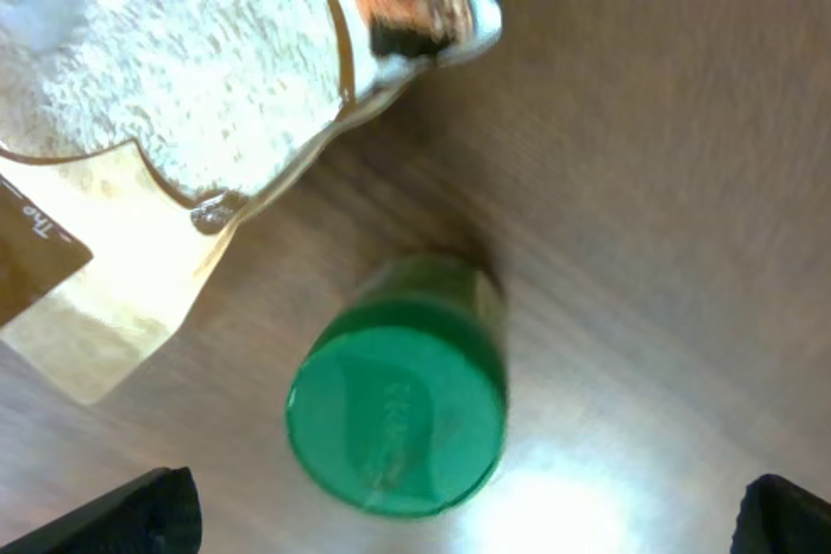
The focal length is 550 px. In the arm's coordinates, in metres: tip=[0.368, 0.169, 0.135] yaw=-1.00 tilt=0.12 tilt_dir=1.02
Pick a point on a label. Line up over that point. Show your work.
Label: at (2, 254)
Going straight down, the gripper lands at: (471, 356)
Gap right in the image: about -0.185 m
Gap up in the image: about 0.013 m
Image right, in the arm's axes = (cos(yaw), sin(yaw)) = (cos(-1.00), sin(-1.00)) = (0.540, -0.841)
Image up, in the arm's axes = (-sin(yaw), cos(yaw)) = (0.841, 0.540)
Move = gap right * image right + gap up * image up = -0.185 * (0.540, -0.841) + 0.013 * (0.841, 0.540) = (-0.089, 0.163) m
Target = tip + move = (0.368, 0.169) + (-0.089, 0.163) = (0.279, 0.332) m
Distance to move = sqrt((-0.089)^2 + 0.163^2) = 0.186 m
Lined up before the move (within 0.02 m)? 0.186 >= 0.02, so no
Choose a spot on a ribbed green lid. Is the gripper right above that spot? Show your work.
Ribbed green lid: at (393, 404)
Going straight down, the gripper lands at: (471, 356)
Gap right in the image: about -0.022 m
Gap up in the image: about -0.014 m
Image right, in the arm's axes = (cos(yaw), sin(yaw)) = (cos(-1.00), sin(-1.00)) = (0.540, -0.841)
Image up, in the arm's axes = (-sin(yaw), cos(yaw)) = (0.841, 0.540)
Move = gap right * image right + gap up * image up = -0.022 * (0.540, -0.841) + (-0.014) * (0.841, 0.540) = (-0.024, 0.011) m
Target = tip + move = (0.368, 0.169) + (-0.024, 0.011) = (0.344, 0.180) m
Distance to move = sqrt((-0.024)^2 + 0.011^2) = 0.026 m
Lined up (within 0.02 m)? 0.026 >= 0.02, so no
